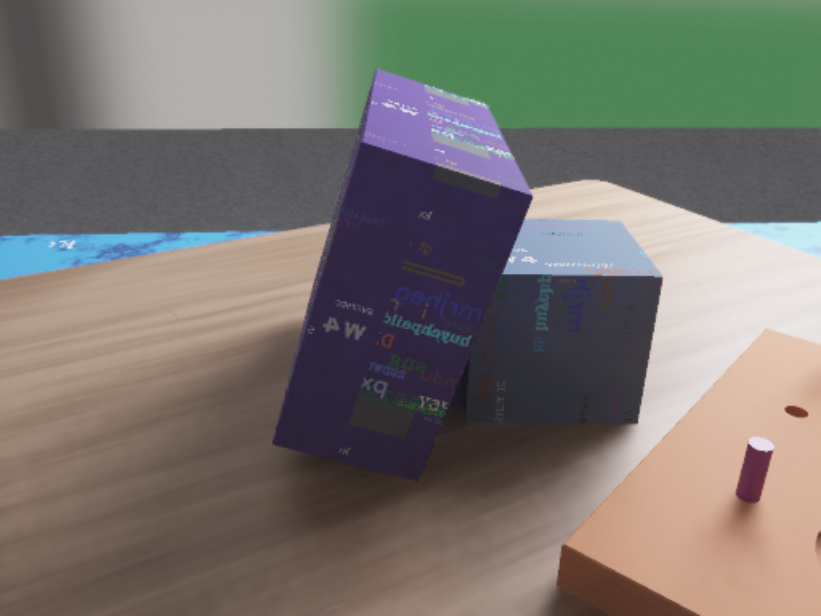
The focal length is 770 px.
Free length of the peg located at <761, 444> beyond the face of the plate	0.7 in
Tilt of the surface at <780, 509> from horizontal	0°
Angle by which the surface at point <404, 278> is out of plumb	0°
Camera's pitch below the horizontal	25°
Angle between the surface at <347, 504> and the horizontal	0°
